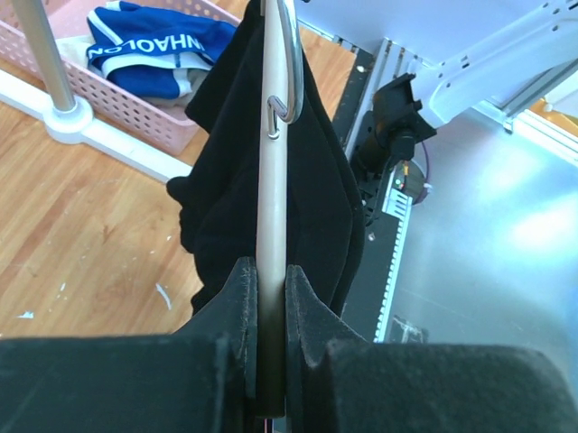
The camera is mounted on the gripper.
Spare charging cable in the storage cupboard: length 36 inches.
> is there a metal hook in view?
Yes, there is.
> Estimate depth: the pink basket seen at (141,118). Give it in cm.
47.2
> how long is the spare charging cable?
36 inches
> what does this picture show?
A wrist camera view of dark gripper fingers at a pale rod with a metal hook, with black fabric behind it, a pink basket holding blue and white cloth, and a wood-look floor.
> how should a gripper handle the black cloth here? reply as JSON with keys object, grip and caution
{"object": "black cloth", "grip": "pinch a fold of the fabric gently", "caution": "keep it from snagging on nearby hardware"}
